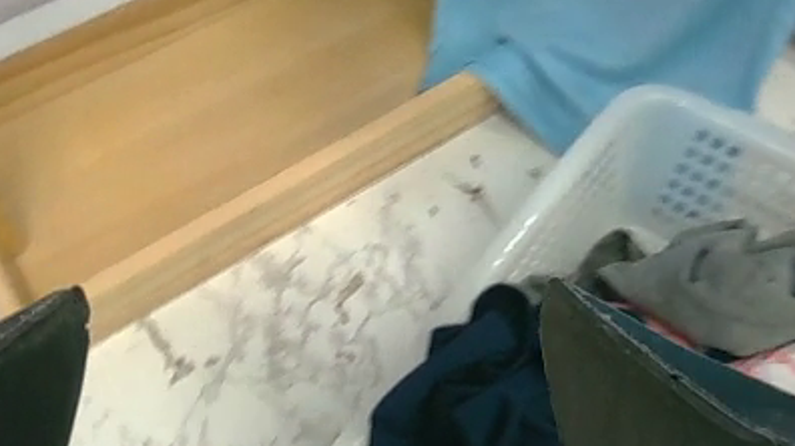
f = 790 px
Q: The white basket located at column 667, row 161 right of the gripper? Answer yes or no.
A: yes
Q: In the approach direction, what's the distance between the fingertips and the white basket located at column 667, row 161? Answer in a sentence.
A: To be level with the white basket located at column 667, row 161, the gripper must still advance 0.265 metres.
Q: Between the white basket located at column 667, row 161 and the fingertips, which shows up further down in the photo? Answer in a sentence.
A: In the photo, the fingertips appear further down.
